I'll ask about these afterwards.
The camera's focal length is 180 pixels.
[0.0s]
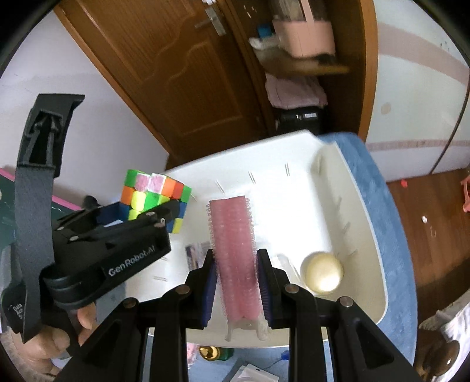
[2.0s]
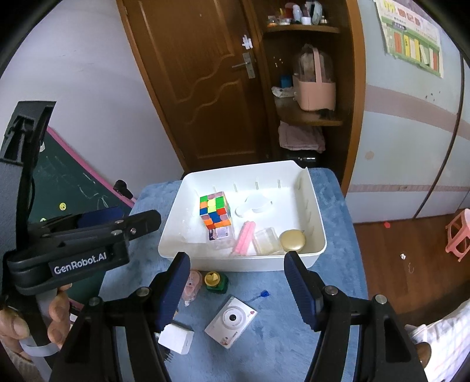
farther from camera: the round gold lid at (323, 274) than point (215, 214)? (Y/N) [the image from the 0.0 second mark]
Y

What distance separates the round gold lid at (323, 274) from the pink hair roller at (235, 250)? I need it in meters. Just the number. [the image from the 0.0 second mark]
0.149

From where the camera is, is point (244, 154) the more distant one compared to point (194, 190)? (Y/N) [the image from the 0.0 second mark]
N

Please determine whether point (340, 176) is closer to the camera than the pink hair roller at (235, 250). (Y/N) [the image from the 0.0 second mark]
N

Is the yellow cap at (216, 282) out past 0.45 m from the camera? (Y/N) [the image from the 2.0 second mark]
N

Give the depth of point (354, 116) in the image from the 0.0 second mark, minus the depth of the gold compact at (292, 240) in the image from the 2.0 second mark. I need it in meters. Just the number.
0.141

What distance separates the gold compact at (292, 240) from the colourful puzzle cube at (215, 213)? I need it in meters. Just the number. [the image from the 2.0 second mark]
0.165

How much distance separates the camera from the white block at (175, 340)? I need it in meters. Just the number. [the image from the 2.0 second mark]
0.251

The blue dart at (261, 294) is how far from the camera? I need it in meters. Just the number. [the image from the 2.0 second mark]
0.310

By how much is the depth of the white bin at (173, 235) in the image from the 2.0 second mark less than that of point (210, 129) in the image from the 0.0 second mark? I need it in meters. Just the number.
0.871

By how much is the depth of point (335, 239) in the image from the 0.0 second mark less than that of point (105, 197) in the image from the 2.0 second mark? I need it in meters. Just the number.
0.371

